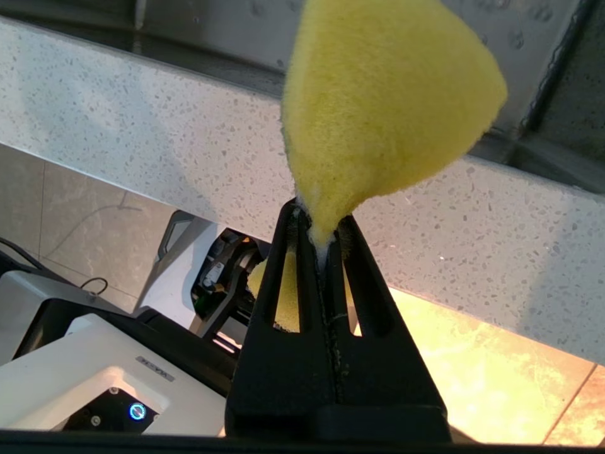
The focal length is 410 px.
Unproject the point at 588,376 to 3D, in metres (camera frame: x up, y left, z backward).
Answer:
(-0.417, -0.796, -1.176)

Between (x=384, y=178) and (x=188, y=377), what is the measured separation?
371 mm

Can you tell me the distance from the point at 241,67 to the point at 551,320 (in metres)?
0.373

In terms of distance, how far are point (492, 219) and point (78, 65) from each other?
1.068 ft

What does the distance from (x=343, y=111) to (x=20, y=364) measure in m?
0.321

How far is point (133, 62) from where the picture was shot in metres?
0.295

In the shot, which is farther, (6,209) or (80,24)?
(6,209)

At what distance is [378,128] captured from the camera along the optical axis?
95 millimetres

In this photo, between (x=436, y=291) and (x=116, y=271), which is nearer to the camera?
(x=436, y=291)

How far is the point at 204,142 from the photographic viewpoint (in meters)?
0.300

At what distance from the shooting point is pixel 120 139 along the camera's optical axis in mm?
316

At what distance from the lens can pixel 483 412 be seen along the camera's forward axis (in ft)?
4.108

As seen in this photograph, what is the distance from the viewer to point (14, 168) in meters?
1.409

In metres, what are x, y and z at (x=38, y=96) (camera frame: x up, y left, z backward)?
(0.109, 0.221, -0.322)

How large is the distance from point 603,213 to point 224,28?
43.1 centimetres

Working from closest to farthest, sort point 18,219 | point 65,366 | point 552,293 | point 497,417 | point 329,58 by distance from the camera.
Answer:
point 329,58 < point 552,293 < point 65,366 < point 497,417 < point 18,219

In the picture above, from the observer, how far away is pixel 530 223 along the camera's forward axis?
26.7 cm

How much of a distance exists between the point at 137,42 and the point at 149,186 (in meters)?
0.208

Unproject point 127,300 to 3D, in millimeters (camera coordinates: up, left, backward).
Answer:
(-261, 626, -1401)

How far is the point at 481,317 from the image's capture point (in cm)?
29.2

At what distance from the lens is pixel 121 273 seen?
1.382 metres

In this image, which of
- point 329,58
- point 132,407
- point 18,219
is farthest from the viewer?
point 18,219

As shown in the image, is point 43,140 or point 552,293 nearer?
point 552,293
